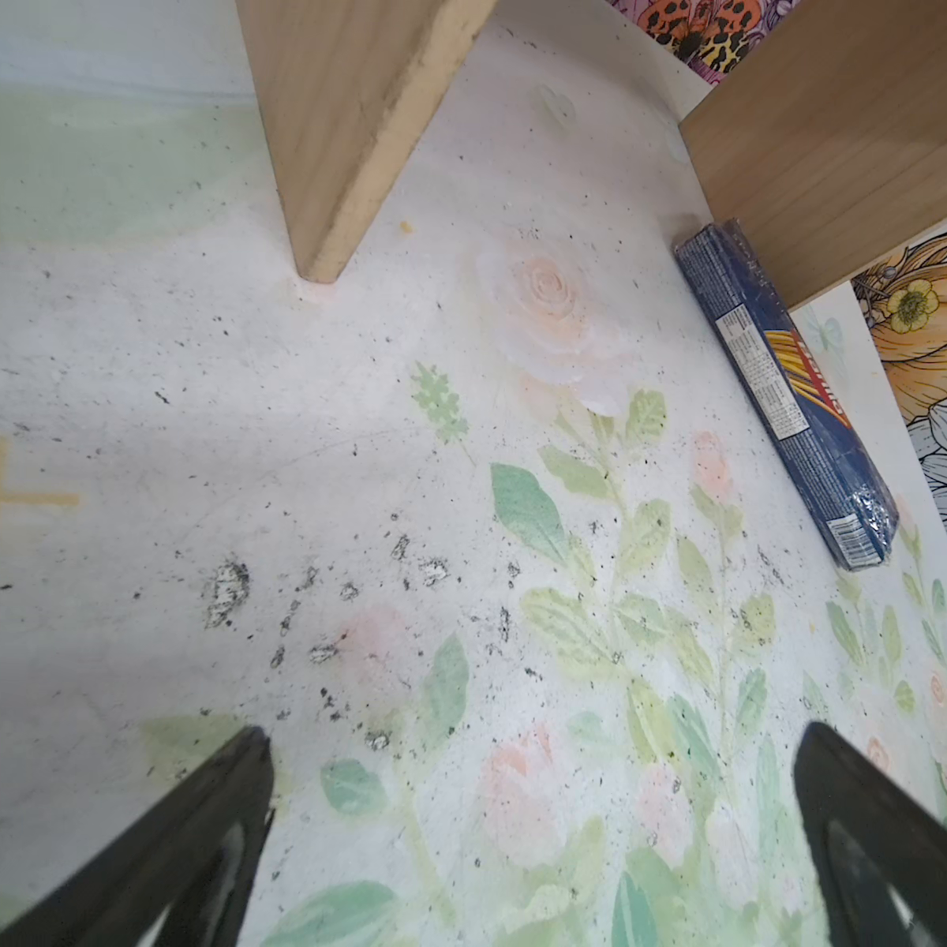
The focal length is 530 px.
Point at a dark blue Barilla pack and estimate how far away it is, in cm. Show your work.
Location: (832, 471)
Endpoints: (700, 230), (881, 561)
Span in the image = √((881 - 700)² + (561 - 230)²) = 377 px
Physical span ≈ 26.5 cm
Depth = focal length × physical span / span in the image = 530 × 26.5 / 377 = 37.3 cm
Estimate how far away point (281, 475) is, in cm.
18.1
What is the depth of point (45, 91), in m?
0.173
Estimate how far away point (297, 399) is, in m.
0.192
